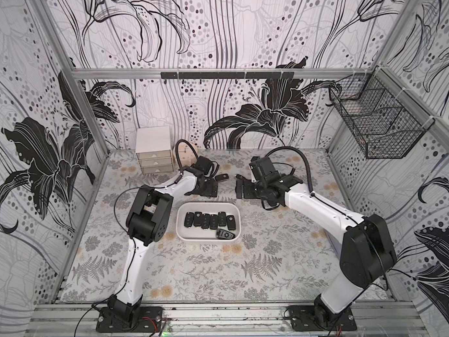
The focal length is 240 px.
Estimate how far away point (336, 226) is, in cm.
49.7
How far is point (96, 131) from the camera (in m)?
1.149
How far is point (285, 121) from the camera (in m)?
1.151
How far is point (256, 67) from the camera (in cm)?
94.1
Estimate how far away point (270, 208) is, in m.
0.746
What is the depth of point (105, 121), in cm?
112.7
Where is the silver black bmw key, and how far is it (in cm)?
(221, 233), 92.6 cm
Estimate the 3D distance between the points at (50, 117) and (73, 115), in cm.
16.0
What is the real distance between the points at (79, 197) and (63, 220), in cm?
13.7
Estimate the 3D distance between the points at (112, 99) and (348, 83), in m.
1.009
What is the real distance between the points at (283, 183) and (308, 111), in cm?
62.1
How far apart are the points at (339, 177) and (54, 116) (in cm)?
127.6
